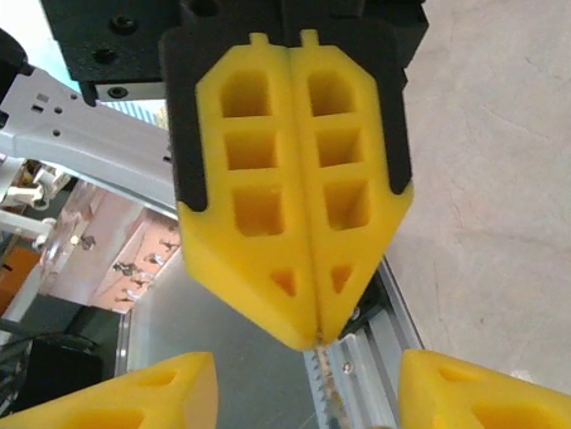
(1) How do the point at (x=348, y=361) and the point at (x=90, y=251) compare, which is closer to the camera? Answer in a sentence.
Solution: Depth-wise, of the point at (x=348, y=361) and the point at (x=90, y=251), the nearer is the point at (x=348, y=361).
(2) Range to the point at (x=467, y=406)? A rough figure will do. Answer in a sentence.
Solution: The point at (x=467, y=406) has a depth from the camera of 7 centimetres.
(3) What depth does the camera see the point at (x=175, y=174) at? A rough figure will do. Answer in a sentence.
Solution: The point at (x=175, y=174) appears at a camera distance of 10 centimetres.
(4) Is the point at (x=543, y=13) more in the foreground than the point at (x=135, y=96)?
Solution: no
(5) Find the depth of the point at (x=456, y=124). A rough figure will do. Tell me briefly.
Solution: The depth of the point at (x=456, y=124) is 47 centimetres.
